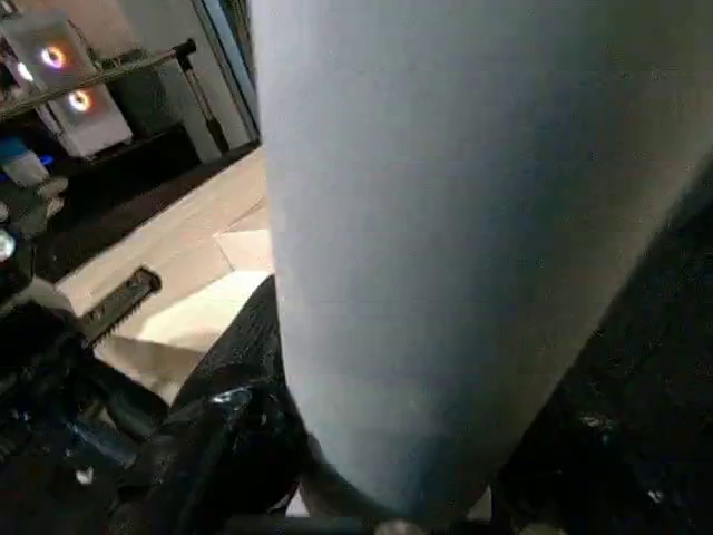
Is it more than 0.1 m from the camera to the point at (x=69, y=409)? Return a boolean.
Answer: true
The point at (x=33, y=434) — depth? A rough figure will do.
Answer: 0.19 m
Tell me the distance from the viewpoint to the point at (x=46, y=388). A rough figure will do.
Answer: 0.19 m
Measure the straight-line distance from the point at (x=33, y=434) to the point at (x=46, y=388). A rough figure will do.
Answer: 0.02 m
